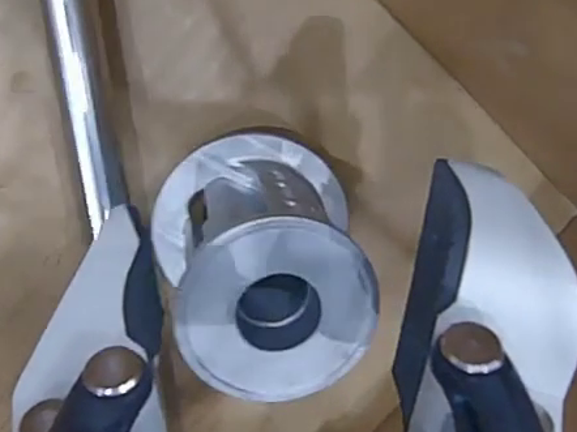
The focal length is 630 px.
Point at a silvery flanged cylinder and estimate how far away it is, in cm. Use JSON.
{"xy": [261, 266], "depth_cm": 14.0}
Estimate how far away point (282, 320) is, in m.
0.145
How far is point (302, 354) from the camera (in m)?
0.149
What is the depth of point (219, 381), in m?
0.147
